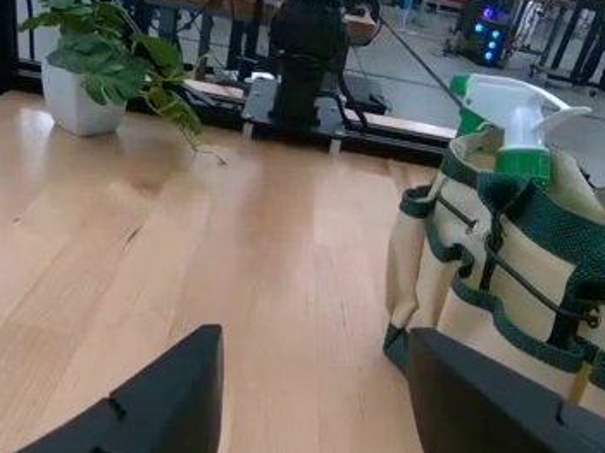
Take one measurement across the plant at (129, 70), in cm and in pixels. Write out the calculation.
Actual size ~ 17.1 cm
Endpoints: (43, 11), (195, 115)
Size in the image = sqrt((195 - 43)**2 + (115 - 11)**2) = 184 px
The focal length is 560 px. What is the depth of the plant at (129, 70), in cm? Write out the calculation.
Depth = focal length * actual size / size in the image = 560 * 17.1 / 184 = 52.0 cm
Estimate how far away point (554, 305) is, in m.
0.227
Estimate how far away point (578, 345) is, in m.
0.226
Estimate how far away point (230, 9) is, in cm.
175.7
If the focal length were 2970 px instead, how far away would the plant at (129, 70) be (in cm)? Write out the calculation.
Depth = focal length * actual size / size in the image = 2970 * 17.1 / 184 = 276.0 cm
